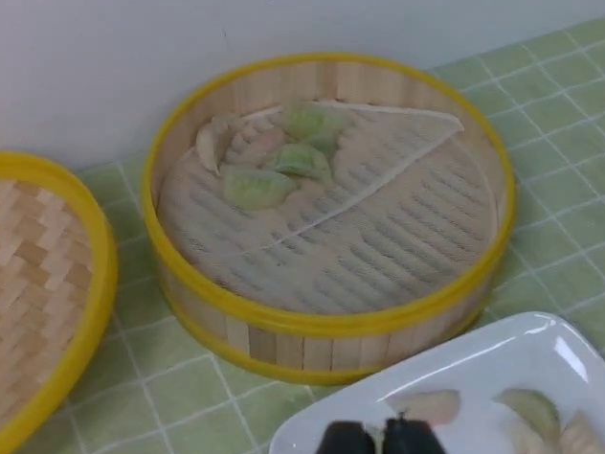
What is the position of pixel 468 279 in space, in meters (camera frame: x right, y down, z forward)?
(0.106, 0.033, 0.542)

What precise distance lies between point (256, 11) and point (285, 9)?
0.084ft

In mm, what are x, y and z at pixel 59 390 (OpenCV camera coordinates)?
(-134, 91, 485)

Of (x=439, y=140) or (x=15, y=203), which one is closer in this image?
(x=15, y=203)

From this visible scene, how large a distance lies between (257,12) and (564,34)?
1.065 ft

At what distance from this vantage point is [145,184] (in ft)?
1.97

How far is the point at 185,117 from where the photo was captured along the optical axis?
64.7 cm

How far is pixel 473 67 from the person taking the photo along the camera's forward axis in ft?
2.59

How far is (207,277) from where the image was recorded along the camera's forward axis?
578mm

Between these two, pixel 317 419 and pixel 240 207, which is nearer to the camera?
pixel 317 419

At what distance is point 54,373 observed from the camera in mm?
486

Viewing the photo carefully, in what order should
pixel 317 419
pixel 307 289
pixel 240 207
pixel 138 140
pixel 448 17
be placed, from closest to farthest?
pixel 317 419, pixel 307 289, pixel 240 207, pixel 138 140, pixel 448 17

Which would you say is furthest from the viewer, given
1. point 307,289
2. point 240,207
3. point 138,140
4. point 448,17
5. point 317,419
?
point 448,17

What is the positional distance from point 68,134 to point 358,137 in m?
0.22

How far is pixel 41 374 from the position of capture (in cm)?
50.6

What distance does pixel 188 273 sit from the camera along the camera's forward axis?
0.55 meters

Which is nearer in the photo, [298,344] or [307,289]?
[298,344]

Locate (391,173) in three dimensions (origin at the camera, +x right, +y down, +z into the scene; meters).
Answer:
(0.068, -0.041, 0.659)

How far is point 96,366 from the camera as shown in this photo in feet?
1.90

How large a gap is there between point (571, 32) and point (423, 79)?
0.775 ft

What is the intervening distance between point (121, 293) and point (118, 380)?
72 mm

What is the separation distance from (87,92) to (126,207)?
89 millimetres

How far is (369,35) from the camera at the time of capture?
2.404 feet
